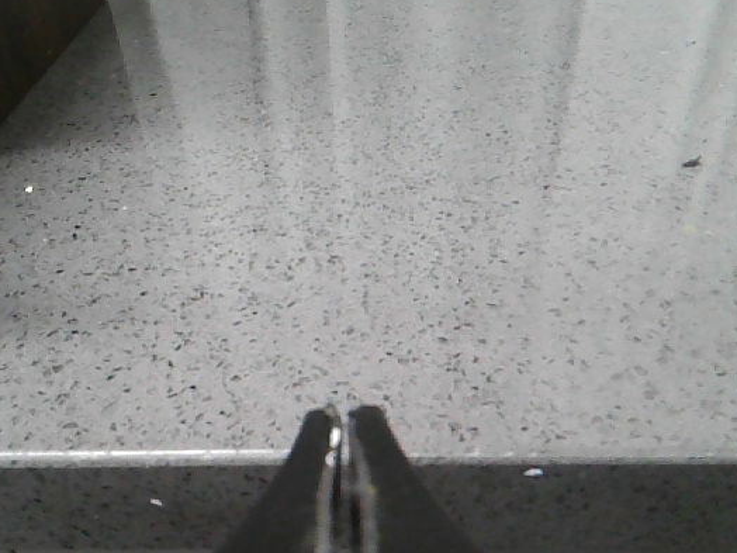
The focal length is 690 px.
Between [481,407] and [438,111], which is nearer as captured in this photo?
[481,407]

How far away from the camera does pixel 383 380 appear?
0.186 m

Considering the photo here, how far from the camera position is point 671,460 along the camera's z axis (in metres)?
0.166

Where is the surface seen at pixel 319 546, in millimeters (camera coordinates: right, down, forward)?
(-5, 29, 74)

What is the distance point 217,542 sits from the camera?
0.591 ft

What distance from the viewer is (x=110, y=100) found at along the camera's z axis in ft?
1.098

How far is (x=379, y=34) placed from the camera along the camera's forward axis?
0.404m

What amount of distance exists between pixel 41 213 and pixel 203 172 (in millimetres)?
62

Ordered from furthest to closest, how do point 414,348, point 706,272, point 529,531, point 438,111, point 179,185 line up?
1. point 438,111
2. point 179,185
3. point 706,272
4. point 414,348
5. point 529,531

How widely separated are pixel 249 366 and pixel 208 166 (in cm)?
11.7

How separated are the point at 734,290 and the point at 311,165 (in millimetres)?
156

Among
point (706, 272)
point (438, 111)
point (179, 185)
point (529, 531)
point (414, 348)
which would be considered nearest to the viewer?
point (529, 531)

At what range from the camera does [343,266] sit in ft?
0.739

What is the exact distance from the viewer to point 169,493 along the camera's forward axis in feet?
0.558

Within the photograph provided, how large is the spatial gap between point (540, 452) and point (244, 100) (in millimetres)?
229

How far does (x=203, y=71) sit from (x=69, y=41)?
9.8cm

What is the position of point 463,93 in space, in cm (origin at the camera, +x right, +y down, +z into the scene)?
(4.6, -8.8, 33.5)

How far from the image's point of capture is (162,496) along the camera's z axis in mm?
171

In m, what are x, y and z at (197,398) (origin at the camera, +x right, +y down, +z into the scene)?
(-0.045, 0.032, 0.181)

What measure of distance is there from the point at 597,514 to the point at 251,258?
12.8 centimetres

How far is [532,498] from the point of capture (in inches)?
6.70

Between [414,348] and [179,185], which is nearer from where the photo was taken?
[414,348]
